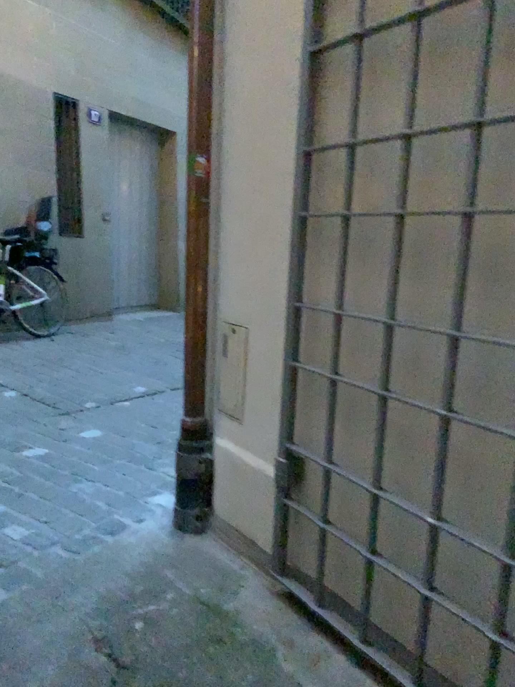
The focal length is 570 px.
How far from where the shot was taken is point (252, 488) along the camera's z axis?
1706 mm

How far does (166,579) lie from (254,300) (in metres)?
0.83

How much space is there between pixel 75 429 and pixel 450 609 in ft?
7.32

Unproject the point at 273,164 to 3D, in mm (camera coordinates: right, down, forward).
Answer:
(47, -469, 1559)

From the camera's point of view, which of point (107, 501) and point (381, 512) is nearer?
point (381, 512)

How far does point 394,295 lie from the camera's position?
1218 mm

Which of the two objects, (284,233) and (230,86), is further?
(230,86)

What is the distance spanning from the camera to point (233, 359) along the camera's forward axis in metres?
1.79

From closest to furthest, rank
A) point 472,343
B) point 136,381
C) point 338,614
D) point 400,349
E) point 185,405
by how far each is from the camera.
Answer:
point 472,343
point 400,349
point 338,614
point 185,405
point 136,381

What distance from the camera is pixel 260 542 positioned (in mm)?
1685

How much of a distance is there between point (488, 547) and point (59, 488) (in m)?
1.63

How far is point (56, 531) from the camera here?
1842 mm

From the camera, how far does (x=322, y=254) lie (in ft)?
4.52

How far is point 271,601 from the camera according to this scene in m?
1.55

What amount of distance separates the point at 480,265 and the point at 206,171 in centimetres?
94

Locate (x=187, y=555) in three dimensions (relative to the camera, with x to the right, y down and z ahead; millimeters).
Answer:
(-209, 669, 1742)

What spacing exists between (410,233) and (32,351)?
13.8 ft

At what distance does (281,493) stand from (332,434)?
30cm

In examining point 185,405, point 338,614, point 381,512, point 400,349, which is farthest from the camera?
point 185,405

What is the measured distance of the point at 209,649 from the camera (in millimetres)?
1355

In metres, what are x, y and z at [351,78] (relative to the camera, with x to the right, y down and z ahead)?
(0.21, -0.57, 1.27)

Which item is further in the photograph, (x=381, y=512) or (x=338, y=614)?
(x=338, y=614)

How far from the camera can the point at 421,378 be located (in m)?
1.18
